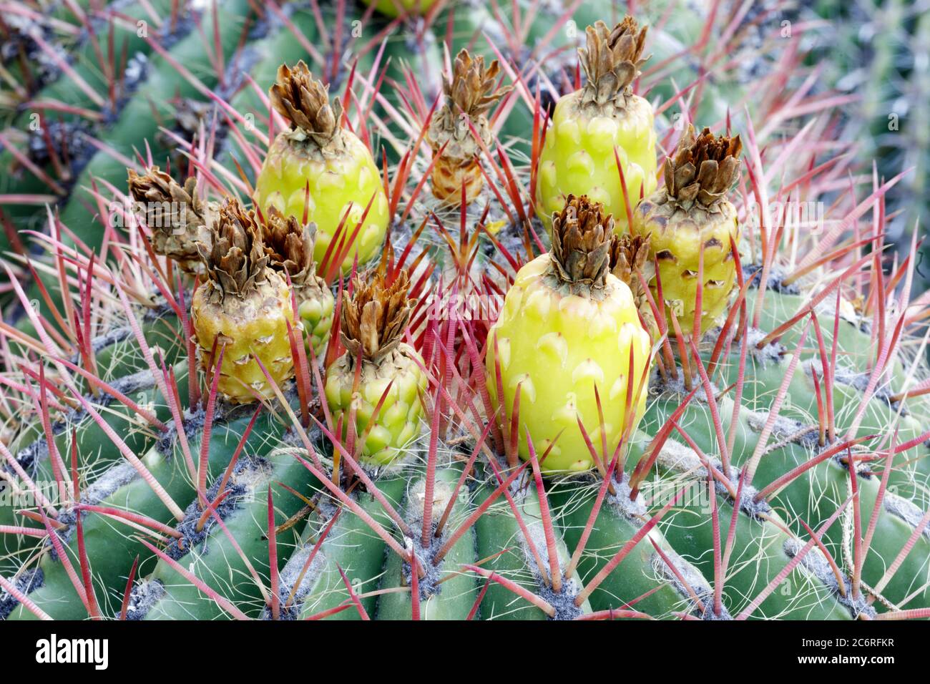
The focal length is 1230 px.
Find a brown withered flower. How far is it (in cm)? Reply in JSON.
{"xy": [172, 216], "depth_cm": 28.3}
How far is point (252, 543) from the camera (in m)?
0.259
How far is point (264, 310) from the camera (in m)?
0.260
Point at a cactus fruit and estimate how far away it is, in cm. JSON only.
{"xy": [571, 344], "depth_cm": 24.9}
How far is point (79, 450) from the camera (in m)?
0.291
